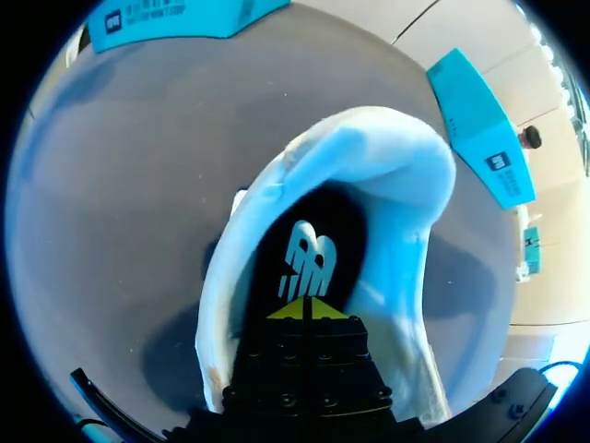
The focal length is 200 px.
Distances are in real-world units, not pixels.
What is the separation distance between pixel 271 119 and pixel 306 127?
0.109 feet

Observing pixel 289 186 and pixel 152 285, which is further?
pixel 152 285

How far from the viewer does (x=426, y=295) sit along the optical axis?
185mm

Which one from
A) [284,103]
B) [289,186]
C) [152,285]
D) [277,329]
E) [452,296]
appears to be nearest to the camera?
[289,186]

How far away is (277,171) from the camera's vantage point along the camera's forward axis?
0.051m

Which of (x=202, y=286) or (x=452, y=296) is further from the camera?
(x=452, y=296)

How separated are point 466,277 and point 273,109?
351mm

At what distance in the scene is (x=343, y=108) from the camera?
0.184 metres

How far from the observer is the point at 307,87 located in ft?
0.568

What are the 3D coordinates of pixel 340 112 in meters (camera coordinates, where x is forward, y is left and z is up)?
(0.181, -0.035, 0.124)

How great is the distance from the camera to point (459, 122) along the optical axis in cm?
24.5

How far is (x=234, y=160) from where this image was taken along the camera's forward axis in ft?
0.452

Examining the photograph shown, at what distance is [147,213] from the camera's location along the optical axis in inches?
4.29

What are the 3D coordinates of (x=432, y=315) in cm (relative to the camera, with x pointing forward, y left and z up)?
(18.6, -15.5, -10.9)

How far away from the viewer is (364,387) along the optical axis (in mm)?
48

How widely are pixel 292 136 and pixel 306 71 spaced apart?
109mm

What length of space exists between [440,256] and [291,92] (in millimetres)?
256

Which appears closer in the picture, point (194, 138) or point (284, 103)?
point (194, 138)

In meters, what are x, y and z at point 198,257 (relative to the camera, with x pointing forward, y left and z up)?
(0.120, 0.077, -0.022)

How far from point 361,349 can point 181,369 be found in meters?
0.141

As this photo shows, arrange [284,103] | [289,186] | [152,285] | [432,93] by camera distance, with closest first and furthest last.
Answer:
1. [289,186]
2. [152,285]
3. [284,103]
4. [432,93]

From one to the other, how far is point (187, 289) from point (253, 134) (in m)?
0.132

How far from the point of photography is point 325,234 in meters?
0.111
